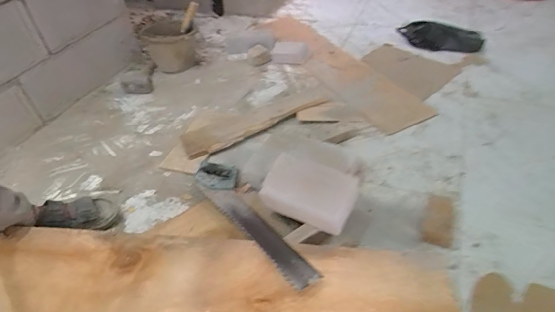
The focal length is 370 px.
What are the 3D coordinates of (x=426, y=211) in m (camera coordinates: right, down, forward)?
(0.362, 0.136, 0.894)

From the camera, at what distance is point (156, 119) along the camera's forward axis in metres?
1.291

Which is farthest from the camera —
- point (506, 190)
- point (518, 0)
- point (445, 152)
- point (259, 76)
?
point (518, 0)

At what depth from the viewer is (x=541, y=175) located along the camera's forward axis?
38.92 inches

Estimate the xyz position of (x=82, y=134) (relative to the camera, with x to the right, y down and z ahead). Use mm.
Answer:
(-676, -74, 1277)

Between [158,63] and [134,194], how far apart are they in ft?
2.157

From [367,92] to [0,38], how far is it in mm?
1222

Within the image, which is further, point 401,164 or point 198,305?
point 401,164

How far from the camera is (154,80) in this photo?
1458 millimetres

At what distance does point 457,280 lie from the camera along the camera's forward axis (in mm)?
763

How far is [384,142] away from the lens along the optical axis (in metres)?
1.113

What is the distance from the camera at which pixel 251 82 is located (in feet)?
4.792

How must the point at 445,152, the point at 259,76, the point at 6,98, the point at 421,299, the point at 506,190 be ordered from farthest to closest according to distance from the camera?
the point at 259,76
the point at 6,98
the point at 445,152
the point at 506,190
the point at 421,299

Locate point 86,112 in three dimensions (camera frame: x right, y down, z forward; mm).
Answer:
(-701, -158, 1351)

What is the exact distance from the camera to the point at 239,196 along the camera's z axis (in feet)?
3.120

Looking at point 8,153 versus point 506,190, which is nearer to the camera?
point 506,190

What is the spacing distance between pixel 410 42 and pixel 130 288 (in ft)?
4.588

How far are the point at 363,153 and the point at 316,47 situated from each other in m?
0.769

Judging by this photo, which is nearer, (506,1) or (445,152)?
(445,152)

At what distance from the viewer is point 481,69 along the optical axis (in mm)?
1397

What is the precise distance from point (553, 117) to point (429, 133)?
40.4 centimetres

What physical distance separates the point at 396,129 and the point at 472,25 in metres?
0.826

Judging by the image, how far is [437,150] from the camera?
3.536 feet
